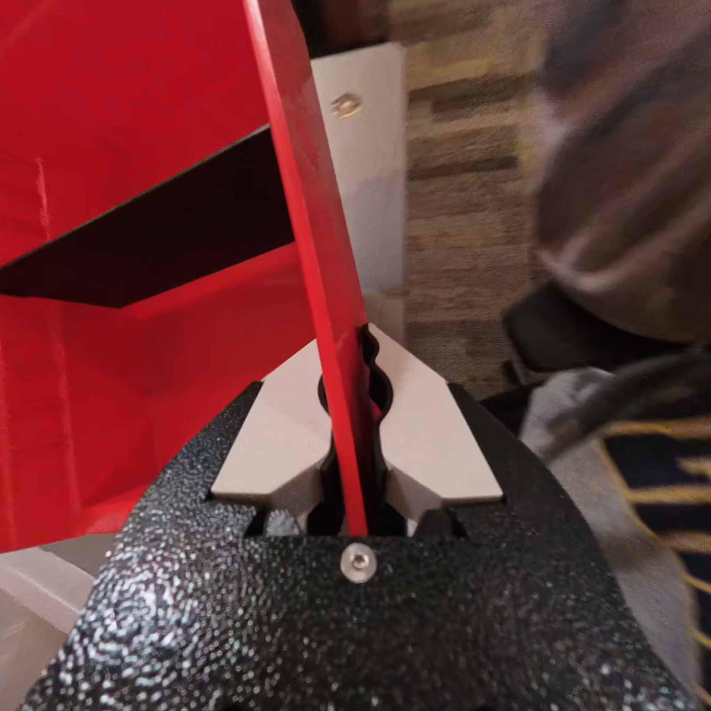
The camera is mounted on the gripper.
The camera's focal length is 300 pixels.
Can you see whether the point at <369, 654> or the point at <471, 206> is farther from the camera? The point at <471, 206> is farther.
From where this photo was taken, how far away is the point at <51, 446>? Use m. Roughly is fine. 0.18 meters, roughly.
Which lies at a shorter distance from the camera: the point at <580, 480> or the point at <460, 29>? I'd say the point at <580, 480>.
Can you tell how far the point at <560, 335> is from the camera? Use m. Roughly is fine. Maybe 0.25 meters.
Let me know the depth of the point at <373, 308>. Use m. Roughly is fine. Roughly 0.26 meters.
